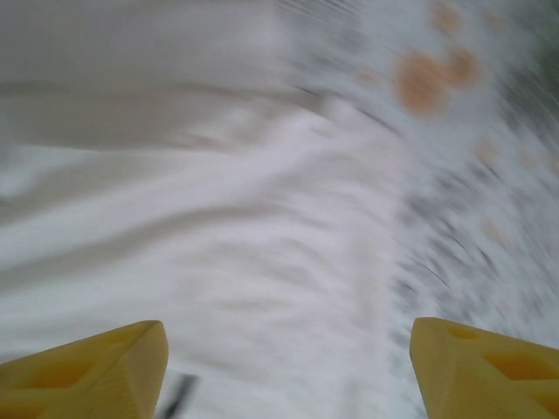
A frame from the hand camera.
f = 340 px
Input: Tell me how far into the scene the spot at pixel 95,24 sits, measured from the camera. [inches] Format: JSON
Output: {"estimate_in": 7.3}
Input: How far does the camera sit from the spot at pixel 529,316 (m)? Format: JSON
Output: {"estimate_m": 0.291}
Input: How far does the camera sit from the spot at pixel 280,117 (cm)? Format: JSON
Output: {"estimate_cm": 21.8}
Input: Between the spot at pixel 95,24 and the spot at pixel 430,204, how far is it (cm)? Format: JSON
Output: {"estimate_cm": 24.6}
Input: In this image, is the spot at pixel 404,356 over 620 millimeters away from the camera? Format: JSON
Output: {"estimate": false}
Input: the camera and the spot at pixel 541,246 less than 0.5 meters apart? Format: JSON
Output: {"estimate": true}
